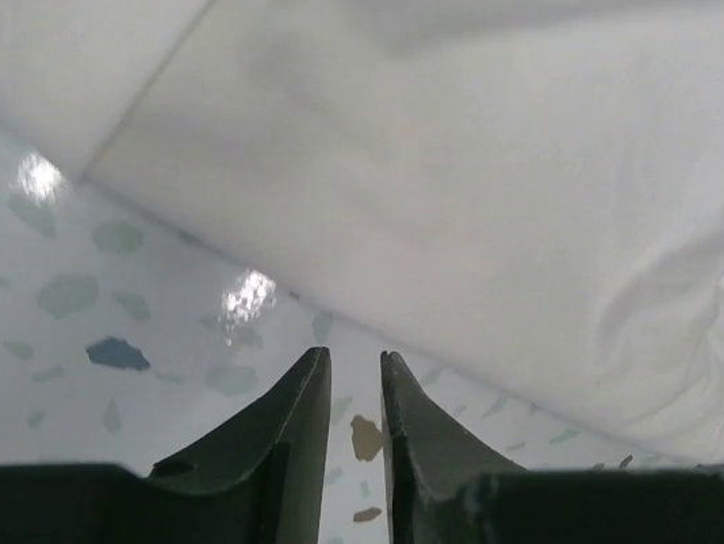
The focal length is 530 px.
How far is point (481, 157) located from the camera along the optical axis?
199 mm

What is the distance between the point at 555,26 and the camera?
0.614 feet

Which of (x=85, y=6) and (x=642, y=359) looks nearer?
(x=85, y=6)

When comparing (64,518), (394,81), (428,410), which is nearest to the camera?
(64,518)

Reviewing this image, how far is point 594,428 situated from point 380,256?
0.524 feet

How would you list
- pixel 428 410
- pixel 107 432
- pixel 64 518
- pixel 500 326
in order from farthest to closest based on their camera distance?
pixel 500 326 > pixel 107 432 > pixel 428 410 > pixel 64 518

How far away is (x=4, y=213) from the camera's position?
6.57 inches

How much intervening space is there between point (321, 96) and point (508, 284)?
0.11 m

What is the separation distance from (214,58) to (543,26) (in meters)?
0.12

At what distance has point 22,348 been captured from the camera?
183mm

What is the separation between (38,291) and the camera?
0.584 ft

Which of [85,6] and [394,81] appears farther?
[394,81]

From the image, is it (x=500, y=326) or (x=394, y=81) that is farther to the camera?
(x=500, y=326)

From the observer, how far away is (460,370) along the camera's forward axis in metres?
0.23

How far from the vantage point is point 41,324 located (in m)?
0.18

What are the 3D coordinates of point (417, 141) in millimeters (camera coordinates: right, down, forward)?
(20, -47, 191)

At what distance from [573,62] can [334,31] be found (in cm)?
9.1

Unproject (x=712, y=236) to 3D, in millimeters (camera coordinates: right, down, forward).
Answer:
(167, -17, 243)

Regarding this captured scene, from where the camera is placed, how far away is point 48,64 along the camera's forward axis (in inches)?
6.12

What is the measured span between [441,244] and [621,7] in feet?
0.36

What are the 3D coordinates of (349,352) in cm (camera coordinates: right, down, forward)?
(-0.5, 3.3, 21.7)

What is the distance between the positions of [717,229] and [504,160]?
0.12 m

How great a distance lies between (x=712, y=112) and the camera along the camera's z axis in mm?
218
